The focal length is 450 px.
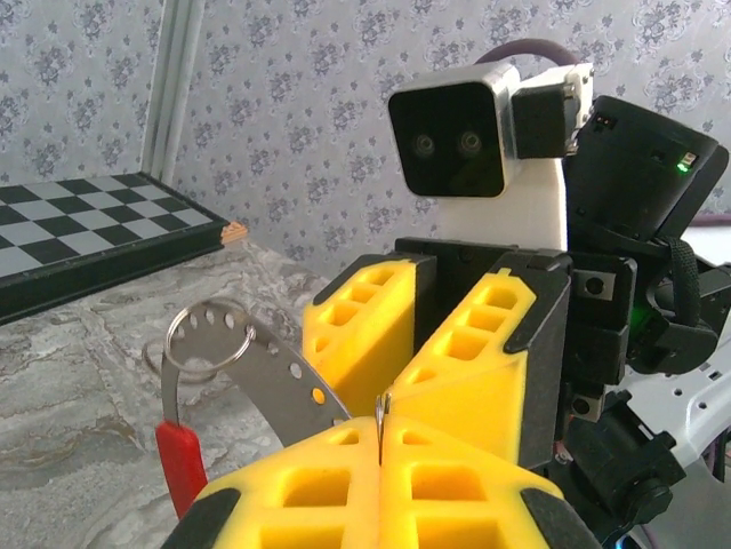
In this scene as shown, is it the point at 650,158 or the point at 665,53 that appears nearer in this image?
the point at 650,158

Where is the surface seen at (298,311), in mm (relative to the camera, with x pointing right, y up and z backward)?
(-97, -49, -602)

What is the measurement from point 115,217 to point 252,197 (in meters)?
0.275

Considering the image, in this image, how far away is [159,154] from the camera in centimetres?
80.8

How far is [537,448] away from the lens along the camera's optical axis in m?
0.126

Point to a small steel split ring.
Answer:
[211, 333]

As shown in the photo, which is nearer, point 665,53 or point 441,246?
point 441,246

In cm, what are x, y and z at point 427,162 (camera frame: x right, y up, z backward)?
(2.1, 4.1, -16.5)

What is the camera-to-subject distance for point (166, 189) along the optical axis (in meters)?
0.675

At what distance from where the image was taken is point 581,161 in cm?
20.0

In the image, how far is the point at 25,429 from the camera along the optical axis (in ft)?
1.097

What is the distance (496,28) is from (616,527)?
598 millimetres

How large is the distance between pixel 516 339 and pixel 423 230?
0.620 meters

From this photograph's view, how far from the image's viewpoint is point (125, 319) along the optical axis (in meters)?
0.470

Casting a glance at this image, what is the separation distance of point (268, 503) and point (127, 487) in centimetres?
33.5

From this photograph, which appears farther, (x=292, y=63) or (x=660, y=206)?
(x=292, y=63)

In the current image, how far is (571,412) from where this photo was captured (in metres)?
0.166

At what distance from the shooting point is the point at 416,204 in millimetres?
715
